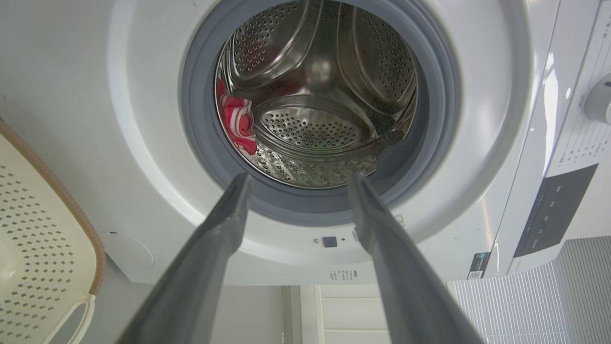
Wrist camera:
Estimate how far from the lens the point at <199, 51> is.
Approx. 278 millimetres.
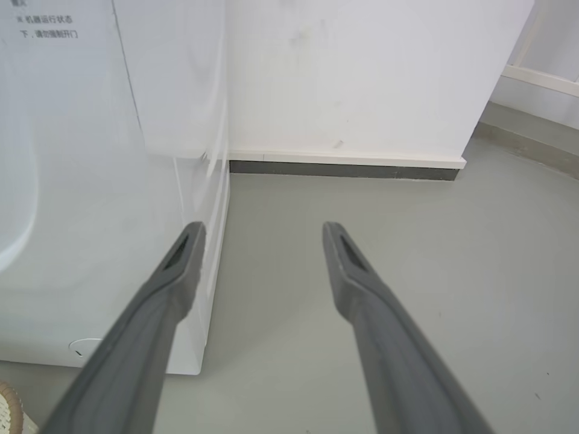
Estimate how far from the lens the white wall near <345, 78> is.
Approx. 722 millimetres.
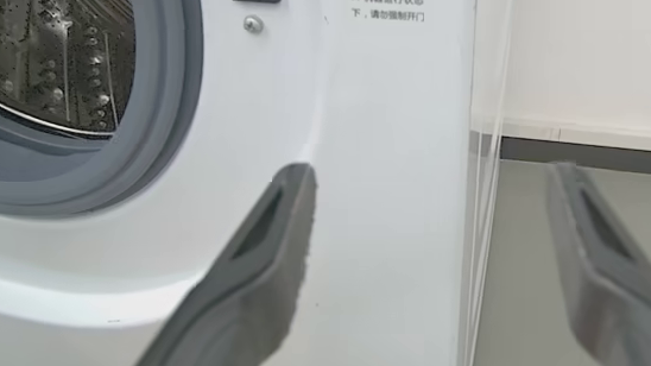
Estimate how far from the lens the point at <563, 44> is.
Approx. 781 millimetres.
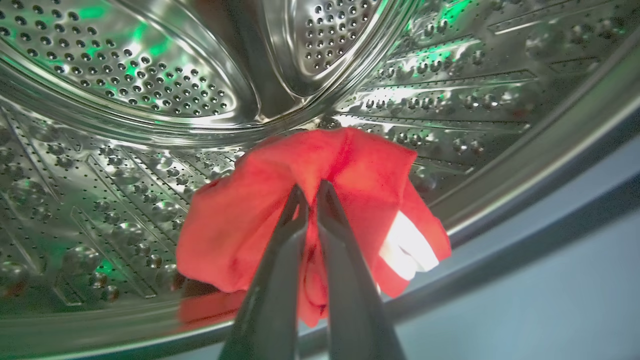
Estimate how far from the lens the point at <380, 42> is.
Approx. 348 millimetres.
